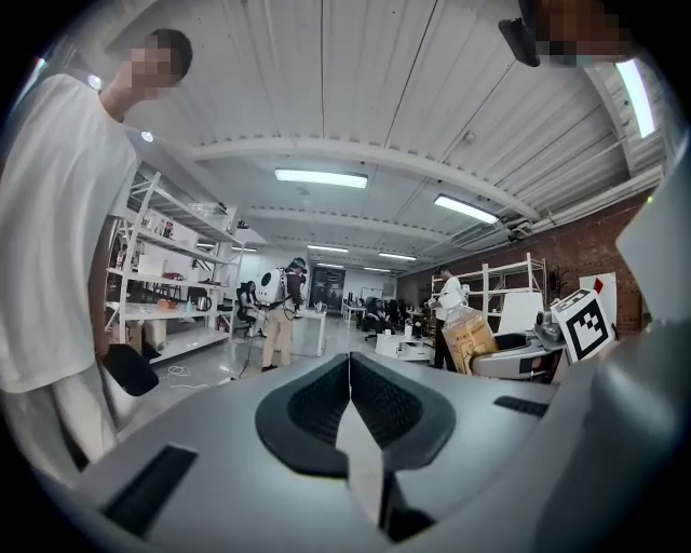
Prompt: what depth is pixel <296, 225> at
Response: 4.137 m, roughly.

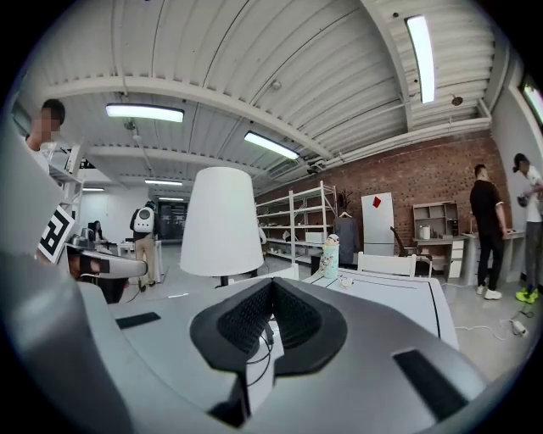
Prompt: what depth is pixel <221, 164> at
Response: 3.224 m, roughly.

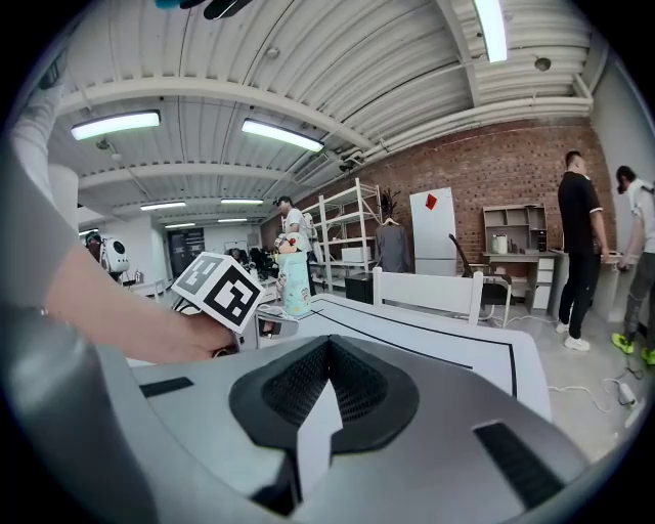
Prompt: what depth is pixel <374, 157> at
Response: 2.437 m, roughly.

